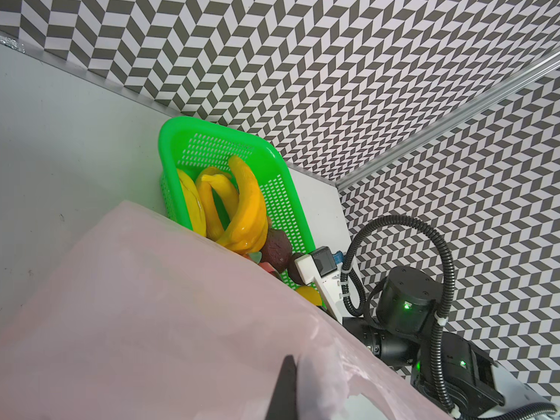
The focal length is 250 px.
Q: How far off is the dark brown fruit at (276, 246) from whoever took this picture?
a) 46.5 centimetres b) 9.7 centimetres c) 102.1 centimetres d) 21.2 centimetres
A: a
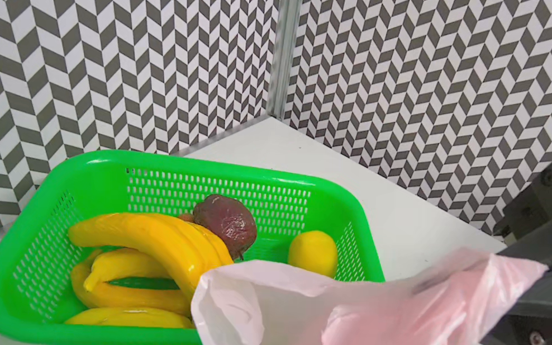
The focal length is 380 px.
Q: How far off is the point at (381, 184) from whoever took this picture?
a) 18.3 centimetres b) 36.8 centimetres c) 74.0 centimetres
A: c
